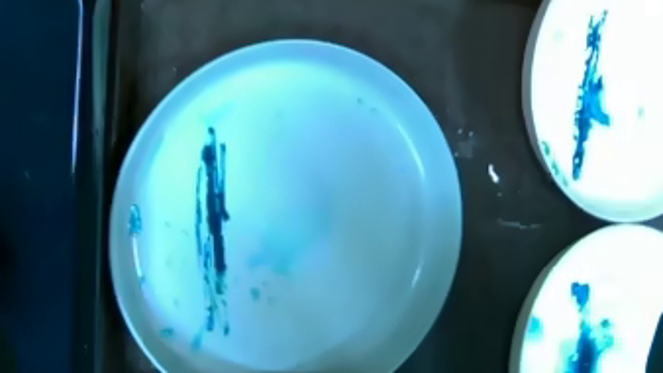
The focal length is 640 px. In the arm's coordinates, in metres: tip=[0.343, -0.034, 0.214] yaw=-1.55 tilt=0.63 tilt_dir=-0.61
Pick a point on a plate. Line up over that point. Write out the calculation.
Plate: pixel (285, 218)
Spot straight below the gripper: (142, 205)
Gap right in the picture ~ 0.073 m
Gap up in the picture ~ -0.010 m
Picture right, in the arm's axes = (cos(yaw), sin(yaw)) = (cos(-1.55), sin(-1.55)) = (0.021, -1.000)
Picture up, in the arm's axes = (-sin(yaw), cos(yaw)) = (1.000, 0.021)
Move = gap right * picture right + gap up * picture up = 0.073 * (0.021, -1.000) + (-0.010) * (1.000, 0.021) = (-0.008, -0.073) m
New position = tip + move = (0.343, -0.034) + (-0.008, -0.073) = (0.335, -0.107) m
Distance to move = sqrt((-0.008)**2 + (-0.073)**2) = 0.073 m
Lined up before the move (within 0.02 m)? 0.073 >= 0.02, so no
